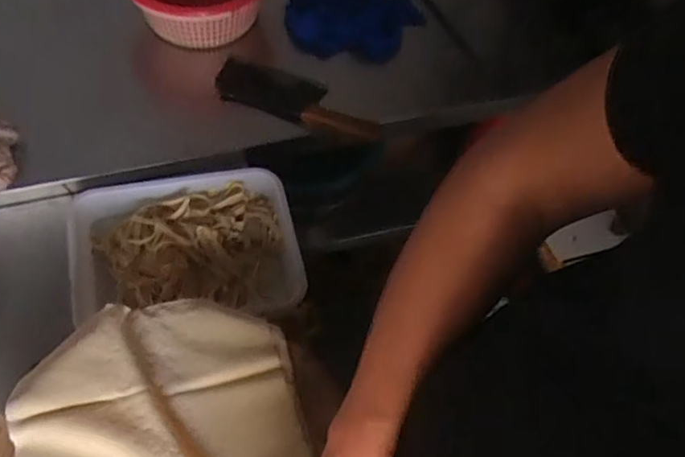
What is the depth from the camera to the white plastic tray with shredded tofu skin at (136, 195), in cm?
74.8
